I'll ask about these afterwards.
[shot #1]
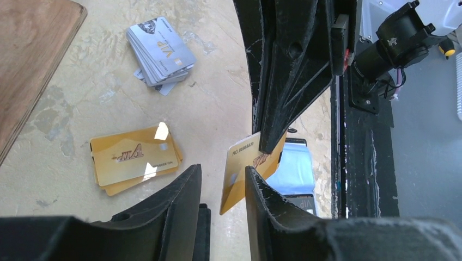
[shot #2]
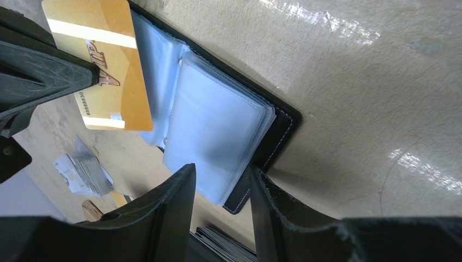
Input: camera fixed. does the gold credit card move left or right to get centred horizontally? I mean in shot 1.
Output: right
